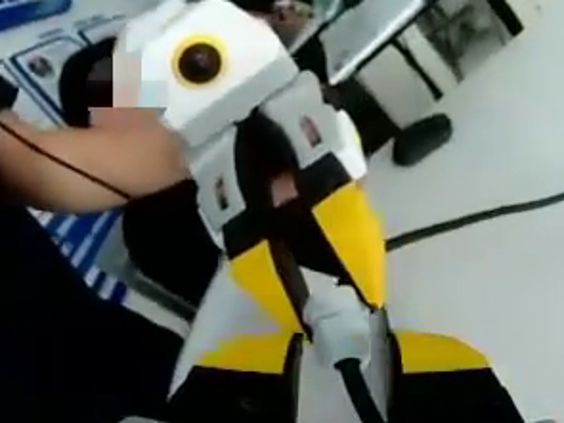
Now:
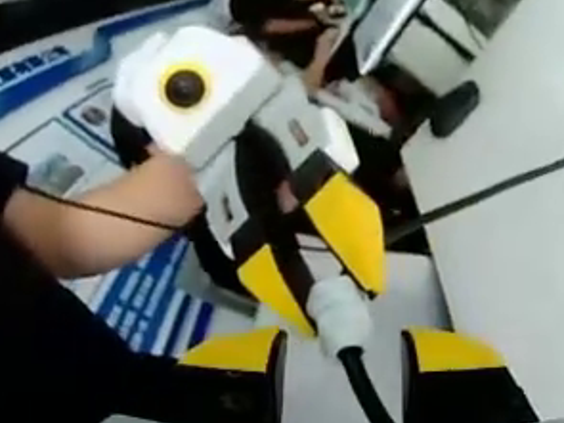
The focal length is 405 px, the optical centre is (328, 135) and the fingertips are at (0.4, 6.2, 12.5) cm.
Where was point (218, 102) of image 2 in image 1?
[231, 84]
